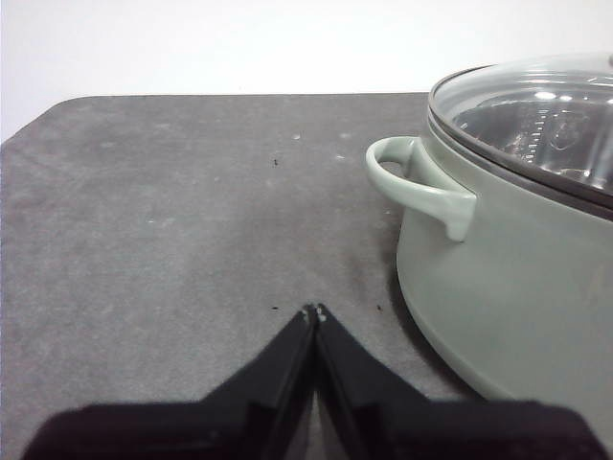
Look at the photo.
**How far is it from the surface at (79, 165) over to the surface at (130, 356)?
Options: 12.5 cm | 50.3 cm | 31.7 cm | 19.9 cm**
31.7 cm

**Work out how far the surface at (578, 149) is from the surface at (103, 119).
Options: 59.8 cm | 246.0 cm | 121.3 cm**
59.8 cm

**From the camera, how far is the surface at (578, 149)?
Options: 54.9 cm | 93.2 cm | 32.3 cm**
32.3 cm

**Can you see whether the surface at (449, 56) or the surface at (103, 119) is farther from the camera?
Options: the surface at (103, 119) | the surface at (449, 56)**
the surface at (449, 56)

